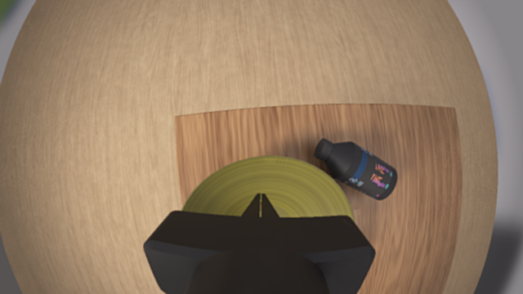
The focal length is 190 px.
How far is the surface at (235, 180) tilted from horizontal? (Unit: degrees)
42°.

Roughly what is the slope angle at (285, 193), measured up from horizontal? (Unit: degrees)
39°.

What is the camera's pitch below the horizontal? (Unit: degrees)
83°.

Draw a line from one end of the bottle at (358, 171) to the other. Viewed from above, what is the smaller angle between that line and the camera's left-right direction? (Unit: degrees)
26°.

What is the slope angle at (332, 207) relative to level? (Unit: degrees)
43°.

